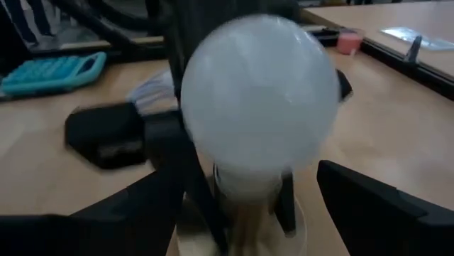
Query: Tell the distance of the fingers tips to the bulb located at x=260, y=84. Use centimeters.
Result: 4.6
